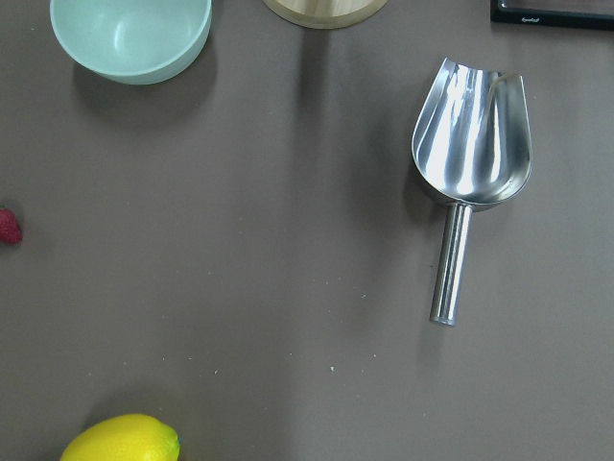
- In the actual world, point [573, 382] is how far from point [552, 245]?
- 114 mm.
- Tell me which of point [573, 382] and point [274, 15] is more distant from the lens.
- Point [274, 15].
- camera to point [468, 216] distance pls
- 342 mm.
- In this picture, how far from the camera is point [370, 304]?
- 378 mm.
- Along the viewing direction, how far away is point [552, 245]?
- 383 mm.
